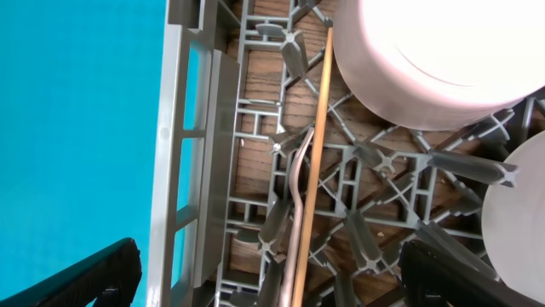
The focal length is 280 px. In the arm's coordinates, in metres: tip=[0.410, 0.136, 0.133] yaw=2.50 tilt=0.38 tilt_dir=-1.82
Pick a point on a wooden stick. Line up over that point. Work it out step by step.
Wooden stick: pixel (328, 58)
Going straight down, the gripper lands at: (292, 191)
Gap right in the picture ≈ 0.022 m
Gap up in the picture ≈ 0.089 m
Picture right, in the arm's axes = (cos(yaw), sin(yaw)) = (cos(2.50), sin(2.50)) = (-0.801, 0.598)
Picture up, in the arm's axes = (-sin(yaw), cos(yaw)) = (-0.598, -0.801)
Move = gap right · picture right + gap up · picture up = 0.022 · (-0.801, 0.598) + 0.089 · (-0.598, -0.801) = (-0.071, -0.058) m
Target = tip + move = (0.410, 0.136) + (-0.071, -0.058) = (0.339, 0.078) m
Length of the move = √((-0.071)² + (-0.058)²) = 0.092 m
Lined up before moving (within 0.02 m)? 0.092 ≥ 0.02, so no
